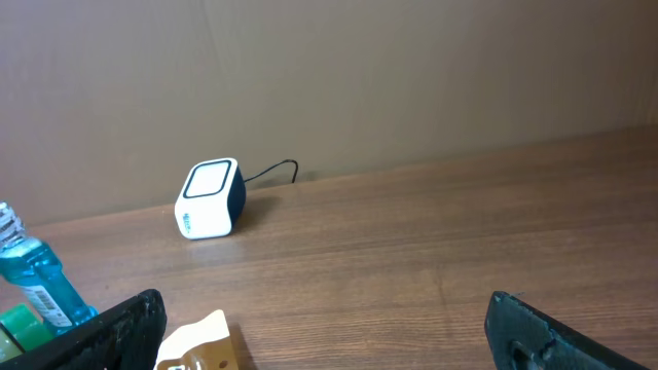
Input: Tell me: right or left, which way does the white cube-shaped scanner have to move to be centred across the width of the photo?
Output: right
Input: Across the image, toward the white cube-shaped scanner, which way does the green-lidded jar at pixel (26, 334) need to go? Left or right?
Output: right
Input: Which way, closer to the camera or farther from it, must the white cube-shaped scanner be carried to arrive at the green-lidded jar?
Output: closer
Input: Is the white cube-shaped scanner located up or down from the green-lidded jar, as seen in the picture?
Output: up
